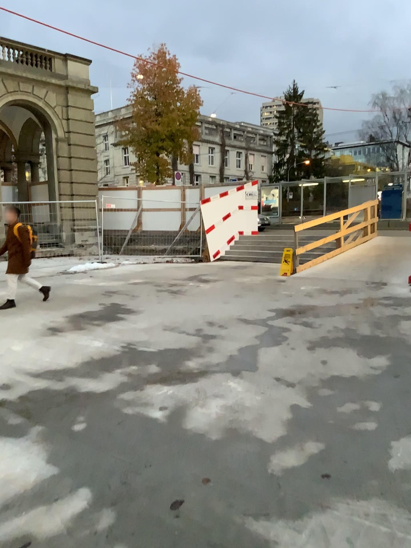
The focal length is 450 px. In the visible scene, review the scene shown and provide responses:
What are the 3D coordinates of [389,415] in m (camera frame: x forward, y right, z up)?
(3.14, 1.28, -1.02)

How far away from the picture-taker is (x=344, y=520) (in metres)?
2.11

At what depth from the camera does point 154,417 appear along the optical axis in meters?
3.25

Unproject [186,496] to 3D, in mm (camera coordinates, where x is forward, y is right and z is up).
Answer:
(2340, -95, -1176)

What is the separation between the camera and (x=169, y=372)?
418 cm

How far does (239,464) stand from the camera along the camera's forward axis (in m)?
2.61

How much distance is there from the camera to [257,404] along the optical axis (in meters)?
3.41

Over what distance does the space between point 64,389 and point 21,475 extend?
1254 millimetres

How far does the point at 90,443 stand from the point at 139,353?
1868 mm

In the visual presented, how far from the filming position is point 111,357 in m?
4.66

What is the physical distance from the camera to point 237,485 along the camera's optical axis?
2406 millimetres

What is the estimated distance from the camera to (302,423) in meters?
3.07

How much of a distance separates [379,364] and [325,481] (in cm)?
195

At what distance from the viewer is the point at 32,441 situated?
299cm

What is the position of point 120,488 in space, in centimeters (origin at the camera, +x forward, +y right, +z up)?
(244, -45, -118)
